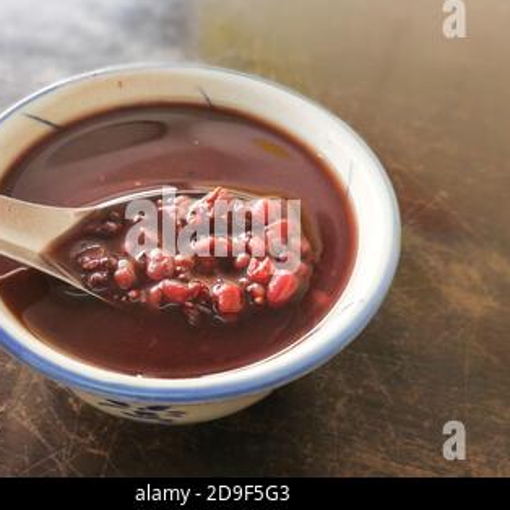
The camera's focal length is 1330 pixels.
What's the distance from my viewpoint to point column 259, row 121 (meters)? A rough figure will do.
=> 0.39 meters
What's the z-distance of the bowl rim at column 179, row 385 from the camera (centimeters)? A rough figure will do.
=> 31 centimeters
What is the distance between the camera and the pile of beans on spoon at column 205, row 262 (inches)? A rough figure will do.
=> 14 inches
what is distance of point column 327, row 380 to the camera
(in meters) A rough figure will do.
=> 0.37 meters
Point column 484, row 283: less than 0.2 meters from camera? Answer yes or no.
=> no
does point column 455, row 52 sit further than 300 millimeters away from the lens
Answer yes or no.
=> yes
